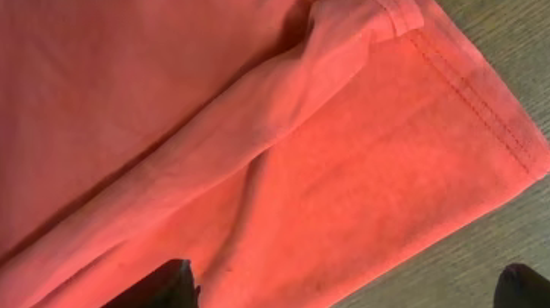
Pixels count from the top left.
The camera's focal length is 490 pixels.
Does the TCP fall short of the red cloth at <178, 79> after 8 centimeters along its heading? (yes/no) yes
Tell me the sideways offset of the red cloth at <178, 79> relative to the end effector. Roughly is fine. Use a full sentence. In the left-right direction, the red cloth at <178, 79> is displaced from the claw by 4 inches left.
